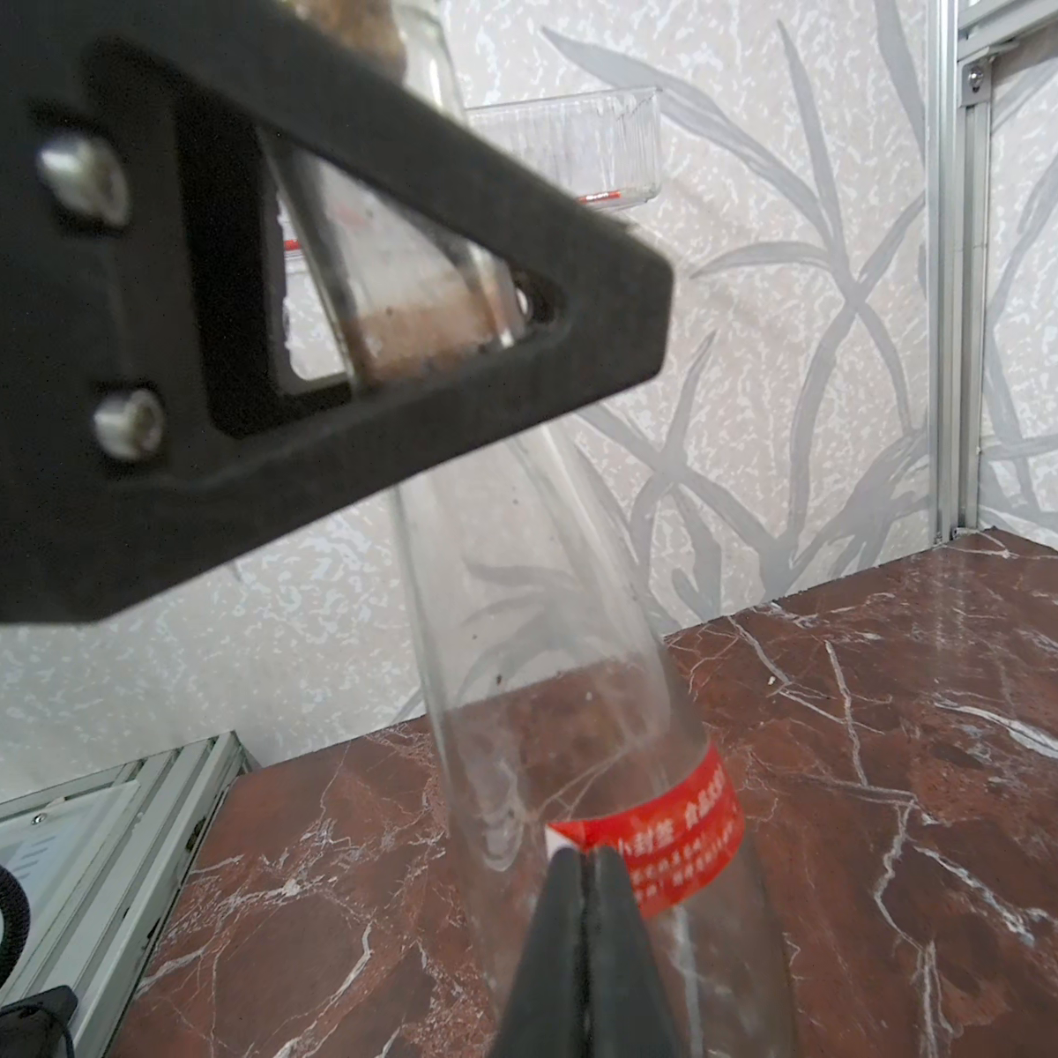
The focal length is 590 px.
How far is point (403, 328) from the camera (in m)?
0.085
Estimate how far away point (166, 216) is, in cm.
6.2
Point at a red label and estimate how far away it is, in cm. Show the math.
Pixel: (674, 839)
Edges: (636, 807), (682, 900)
Apparent span = sqrt((682 - 636)^2 + (900 - 807)^2) = 104 px
Actual span: about 1.9 cm
Distance = focal length * actual span / apparent span = 590 * 1.9 / 104 = 10.8 cm
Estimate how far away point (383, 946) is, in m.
0.309
